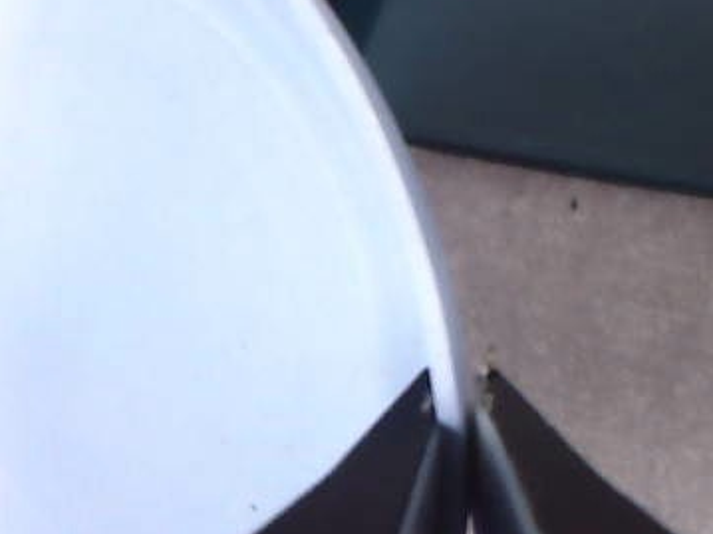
**I'm checking: the blue plate at (68,185) further than 40 centimeters from the camera?**
no

**I want to know how far the surface at (40,423) is from the camera.**
about 20.9 centimeters

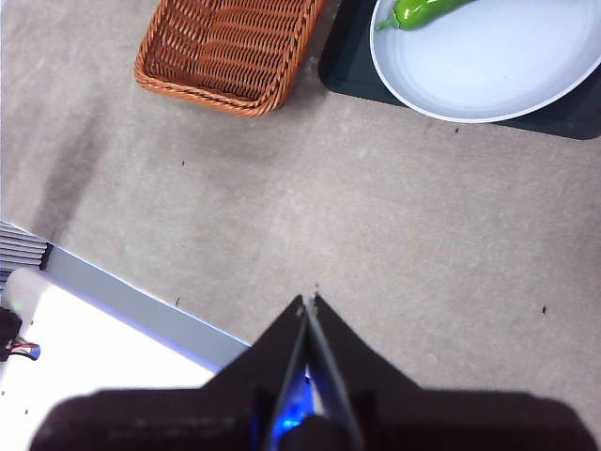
**I'm checking: the plate at (488,69) further than 65 centimeters from the camera?**
no

**I want to know how far the surface at (493,177) is from the camera.**
about 36.4 centimeters

